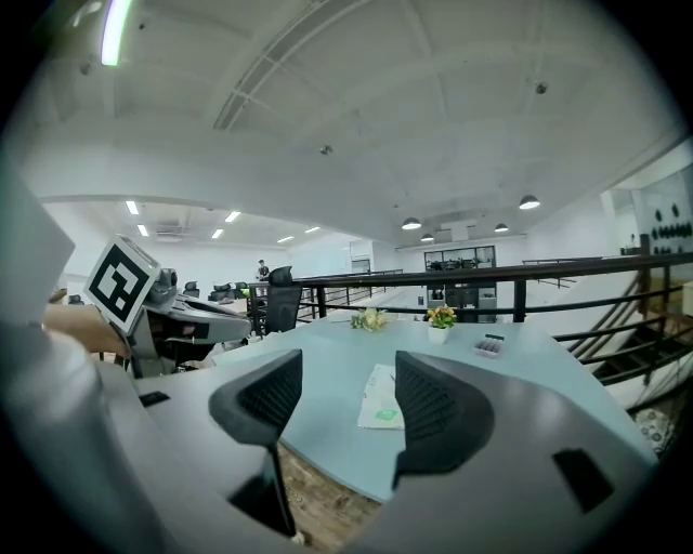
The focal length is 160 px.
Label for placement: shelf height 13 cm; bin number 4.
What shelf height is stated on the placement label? 13 cm
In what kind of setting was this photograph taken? A bright indoor workspace
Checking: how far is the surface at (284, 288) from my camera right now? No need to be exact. It's 1.4 meters away.
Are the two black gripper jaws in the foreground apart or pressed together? The two black gripper jaws are apart.
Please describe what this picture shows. A wide-angle view from a gripper shows a pale table with small flower arrangements and a white packet, set beside a dark railing in a bright, white-walled room.
